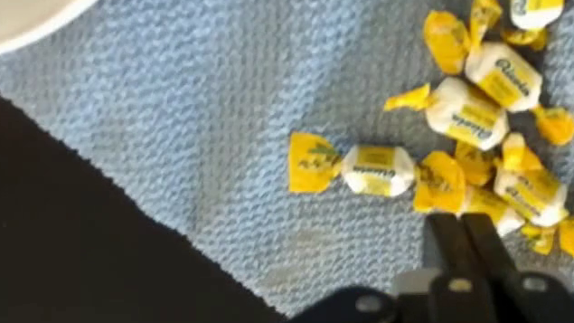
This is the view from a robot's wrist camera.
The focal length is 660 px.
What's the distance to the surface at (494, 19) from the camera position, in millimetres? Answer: The depth is 195 mm.
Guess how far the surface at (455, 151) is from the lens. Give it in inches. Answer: It's about 8.7 in away.
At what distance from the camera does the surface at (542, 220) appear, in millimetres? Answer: Maybe 214 mm.
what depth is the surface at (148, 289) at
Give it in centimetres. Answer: Somewhere near 28.7 cm.
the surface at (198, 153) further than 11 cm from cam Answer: Yes.
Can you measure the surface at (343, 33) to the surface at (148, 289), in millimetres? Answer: Roughly 144 mm.
